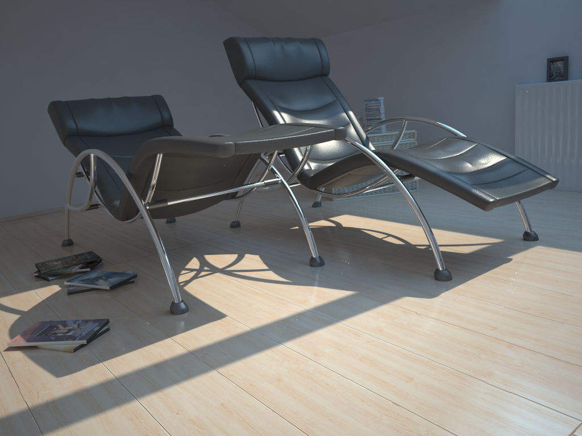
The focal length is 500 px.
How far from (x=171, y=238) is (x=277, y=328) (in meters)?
1.70

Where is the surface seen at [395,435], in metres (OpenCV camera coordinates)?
(0.25, 0.52, 1.21)

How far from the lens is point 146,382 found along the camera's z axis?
1558 mm

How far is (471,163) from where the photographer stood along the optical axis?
2.44m

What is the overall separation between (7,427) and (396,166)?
5.84 feet

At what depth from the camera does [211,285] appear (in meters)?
2.39

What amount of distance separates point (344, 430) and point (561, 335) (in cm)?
84

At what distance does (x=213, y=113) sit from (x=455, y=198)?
3023 millimetres

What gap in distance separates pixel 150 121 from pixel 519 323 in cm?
258

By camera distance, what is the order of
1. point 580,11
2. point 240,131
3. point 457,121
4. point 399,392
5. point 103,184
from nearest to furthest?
1. point 399,392
2. point 103,184
3. point 580,11
4. point 457,121
5. point 240,131

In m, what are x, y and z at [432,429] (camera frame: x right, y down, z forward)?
(0.34, 0.51, 1.22)

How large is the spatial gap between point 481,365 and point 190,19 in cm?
497

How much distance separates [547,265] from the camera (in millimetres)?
2247

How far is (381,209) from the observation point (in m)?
3.69

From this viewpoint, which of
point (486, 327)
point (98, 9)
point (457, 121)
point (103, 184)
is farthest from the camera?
point (98, 9)

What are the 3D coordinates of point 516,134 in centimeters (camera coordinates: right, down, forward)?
(177, -66, 396)

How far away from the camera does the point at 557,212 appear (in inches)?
124

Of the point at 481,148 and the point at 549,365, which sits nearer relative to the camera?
the point at 549,365

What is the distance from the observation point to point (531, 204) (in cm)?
342

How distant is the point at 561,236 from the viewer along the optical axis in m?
2.66

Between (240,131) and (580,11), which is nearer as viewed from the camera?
(580,11)

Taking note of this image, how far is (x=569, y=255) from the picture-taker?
236 cm

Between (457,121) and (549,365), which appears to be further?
(457,121)
